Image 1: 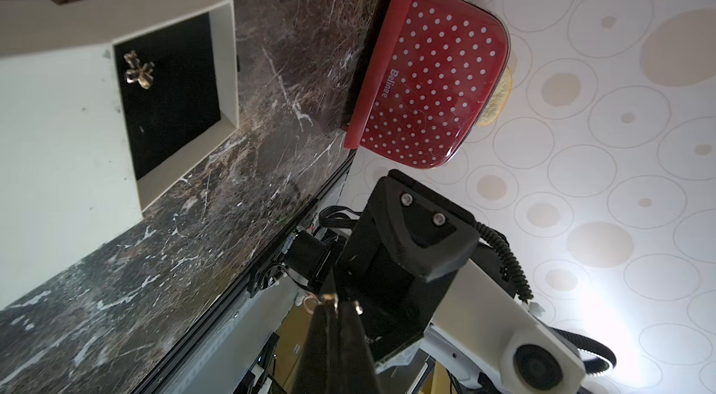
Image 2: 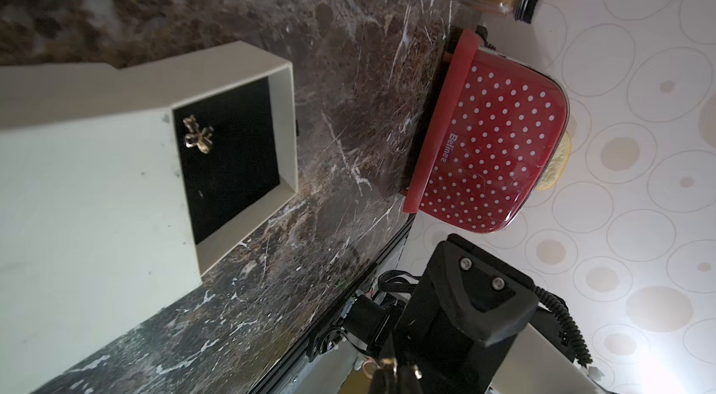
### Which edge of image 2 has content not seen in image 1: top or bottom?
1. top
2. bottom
1

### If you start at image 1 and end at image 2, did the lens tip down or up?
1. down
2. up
2

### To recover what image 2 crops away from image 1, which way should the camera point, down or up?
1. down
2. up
1

